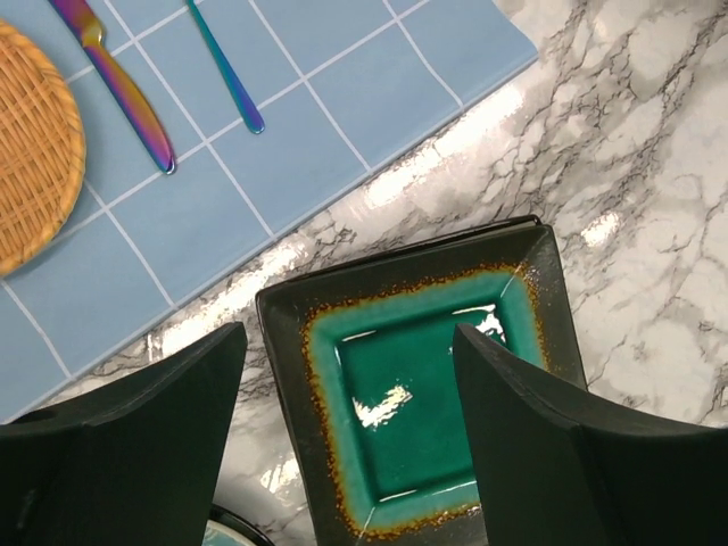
How far does the surface at (x=228, y=367) lie from the point of view of this shot? Measure in centimetres. Answer in a sentence. The camera sees the surface at (x=228, y=367) at a depth of 13.3 cm.
How far off is the surface at (x=290, y=305) from whoever took this picture? Measure in centimetres. Answer in a sentence. Looking through the camera, the surface at (x=290, y=305) is about 29.2 cm away.
distance from camera to the surface at (x=400, y=173)? Measure in centimetres. Answer in a sentence. The distance between the lens and the surface at (x=400, y=173) is 32.8 cm.
checking depth order, the surface at (x=353, y=469) or the surface at (x=592, y=288) nearer the camera? Answer in a sentence. When the surface at (x=353, y=469) and the surface at (x=592, y=288) are compared by distance to the camera, the closer is the surface at (x=353, y=469).
How far from the surface at (x=290, y=305) is the surface at (x=228, y=367)? Measure in centimetres. Answer in a sentence. The segment joining the surface at (x=228, y=367) and the surface at (x=290, y=305) has a length of 16.0 cm.
How far from the camera would you say the surface at (x=677, y=296) is? Measure in centimetres. Answer in a sentence. The surface at (x=677, y=296) appears at a camera distance of 35.8 cm.
I need the actual distance from the surface at (x=400, y=173) to the surface at (x=339, y=149), not the on-screen one. Measure in centimetres. Answer in a sentence. distance from the surface at (x=400, y=173) to the surface at (x=339, y=149) is roughly 4.8 cm
what is distance of the surface at (x=339, y=149) to the camera
Measure in centimetres. Answer in a sentence. The camera sees the surface at (x=339, y=149) at a depth of 31.8 cm.
